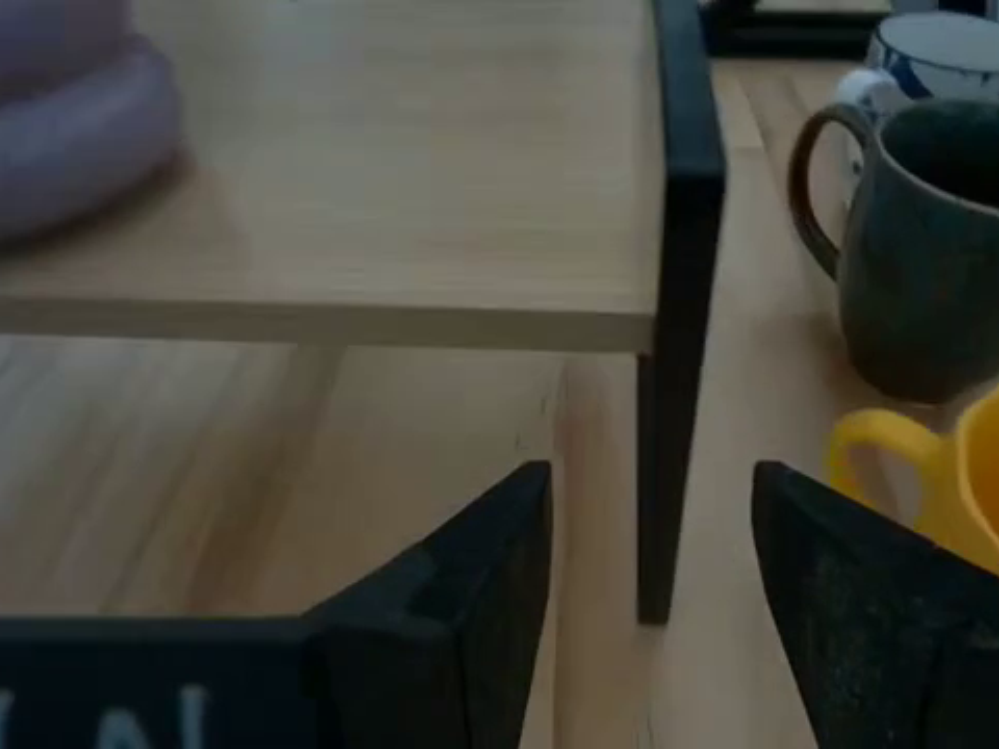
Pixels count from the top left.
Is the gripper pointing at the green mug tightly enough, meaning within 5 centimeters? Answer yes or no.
No.
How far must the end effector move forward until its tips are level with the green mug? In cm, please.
14.7
